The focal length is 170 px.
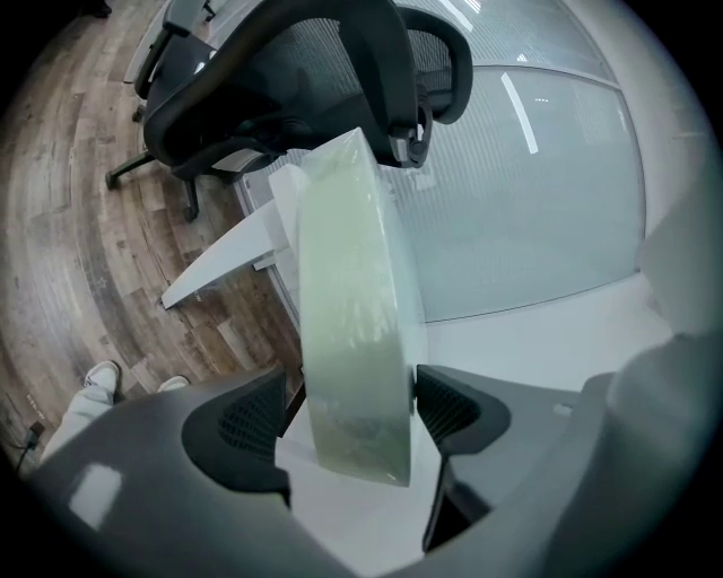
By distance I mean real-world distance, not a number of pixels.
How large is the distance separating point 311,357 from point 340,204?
0.290 feet

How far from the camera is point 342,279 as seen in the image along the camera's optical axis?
0.290ft

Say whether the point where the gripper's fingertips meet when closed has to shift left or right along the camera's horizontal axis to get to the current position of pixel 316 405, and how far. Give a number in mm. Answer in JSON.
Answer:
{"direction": "left", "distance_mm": 31}

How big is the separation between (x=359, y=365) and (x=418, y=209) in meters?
0.67

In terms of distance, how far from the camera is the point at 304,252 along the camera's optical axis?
9.7 centimetres

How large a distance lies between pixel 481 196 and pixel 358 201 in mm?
692

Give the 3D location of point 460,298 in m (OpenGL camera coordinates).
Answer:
(0.458, -0.065, -0.711)

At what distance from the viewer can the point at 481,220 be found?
56.0 cm

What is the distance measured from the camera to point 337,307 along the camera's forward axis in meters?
0.09

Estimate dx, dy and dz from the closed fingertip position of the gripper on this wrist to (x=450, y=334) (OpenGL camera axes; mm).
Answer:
(445, -199, -669)

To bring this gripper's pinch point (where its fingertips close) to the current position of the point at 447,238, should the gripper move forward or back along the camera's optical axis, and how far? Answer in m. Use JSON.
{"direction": "forward", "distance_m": 0.517}

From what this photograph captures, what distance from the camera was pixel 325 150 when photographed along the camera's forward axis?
0.346 feet

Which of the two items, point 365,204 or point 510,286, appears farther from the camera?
point 510,286

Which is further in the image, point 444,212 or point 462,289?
point 462,289

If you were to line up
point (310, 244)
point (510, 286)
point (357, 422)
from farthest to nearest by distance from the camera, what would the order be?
point (510, 286)
point (310, 244)
point (357, 422)

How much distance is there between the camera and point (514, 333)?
2.235 feet

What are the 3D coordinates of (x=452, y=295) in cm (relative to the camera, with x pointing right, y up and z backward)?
(41.9, -4.9, -71.6)

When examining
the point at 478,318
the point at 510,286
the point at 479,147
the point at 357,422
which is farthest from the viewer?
the point at 478,318

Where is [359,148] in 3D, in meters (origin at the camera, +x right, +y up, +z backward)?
(0.000, 0.093, -0.099)

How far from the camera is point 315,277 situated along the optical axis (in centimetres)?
9.3

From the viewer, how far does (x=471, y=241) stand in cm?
60.2

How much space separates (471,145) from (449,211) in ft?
0.90

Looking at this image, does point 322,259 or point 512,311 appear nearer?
point 322,259

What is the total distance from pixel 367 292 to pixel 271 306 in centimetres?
107.9

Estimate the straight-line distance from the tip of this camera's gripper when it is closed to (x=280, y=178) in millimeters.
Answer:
154

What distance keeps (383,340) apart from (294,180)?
126mm

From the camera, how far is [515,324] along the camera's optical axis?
66.3cm
